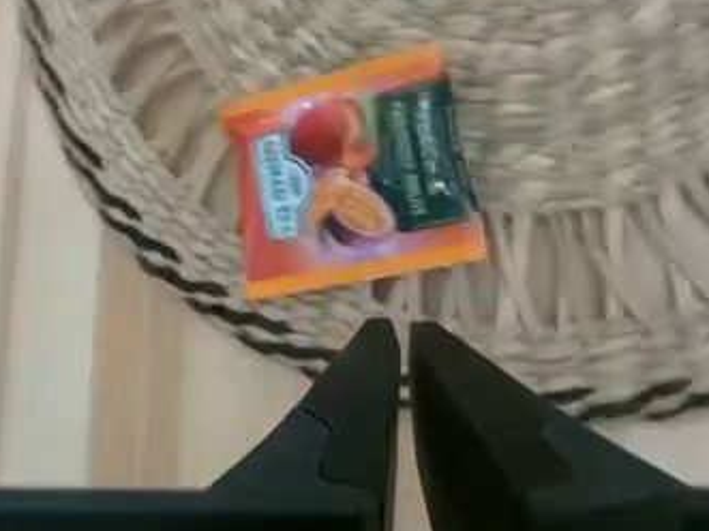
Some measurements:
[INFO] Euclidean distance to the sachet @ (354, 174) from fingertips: 110 millimeters.
